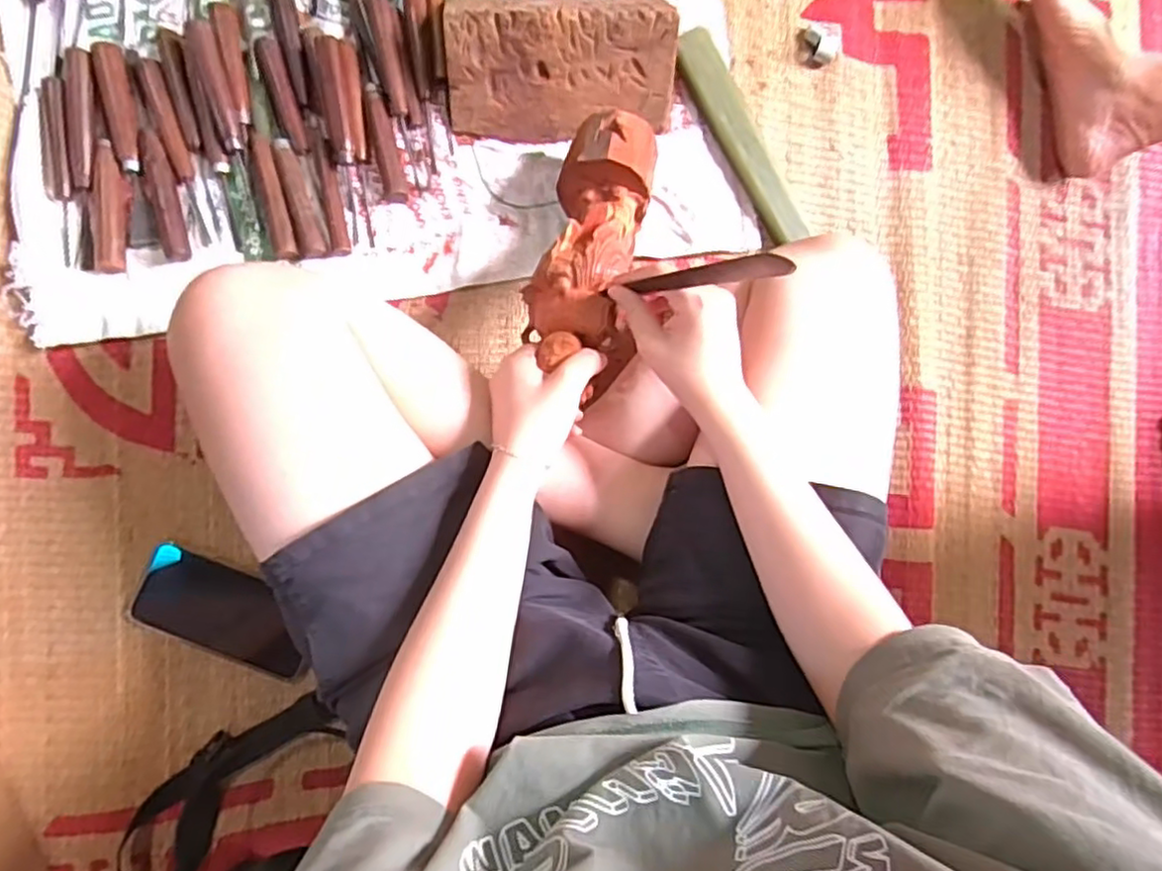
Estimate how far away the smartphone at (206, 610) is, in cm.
60.5
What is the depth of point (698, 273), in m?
0.413
